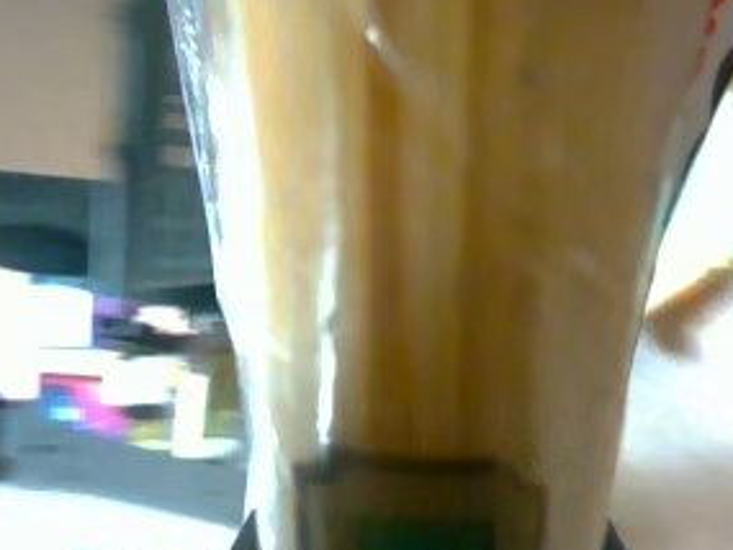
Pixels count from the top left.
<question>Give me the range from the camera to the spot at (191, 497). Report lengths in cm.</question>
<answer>50.4cm</answer>
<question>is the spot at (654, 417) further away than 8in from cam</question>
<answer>yep</answer>
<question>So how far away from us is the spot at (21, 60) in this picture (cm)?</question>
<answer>96.0cm</answer>
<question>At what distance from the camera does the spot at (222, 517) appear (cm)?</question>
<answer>51.1cm</answer>
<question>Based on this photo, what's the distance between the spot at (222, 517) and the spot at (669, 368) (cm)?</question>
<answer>27.2cm</answer>
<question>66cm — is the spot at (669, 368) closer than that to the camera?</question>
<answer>yep</answer>
